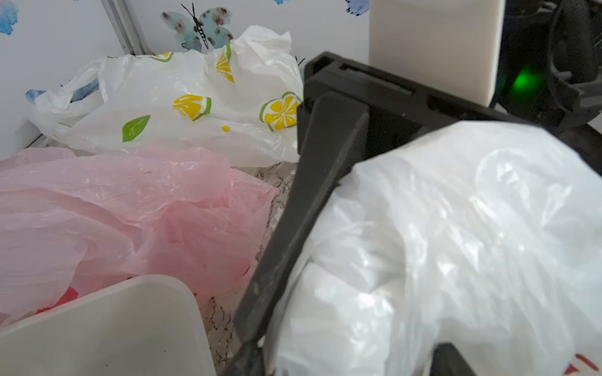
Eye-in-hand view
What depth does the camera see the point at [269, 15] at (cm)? ~64.8 cm
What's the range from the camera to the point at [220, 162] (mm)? ~367 mm
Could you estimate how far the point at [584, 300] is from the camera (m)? ~0.077 m
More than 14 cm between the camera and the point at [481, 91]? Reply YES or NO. NO
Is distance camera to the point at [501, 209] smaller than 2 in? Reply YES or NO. NO
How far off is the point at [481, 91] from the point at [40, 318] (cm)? ~36.0 cm
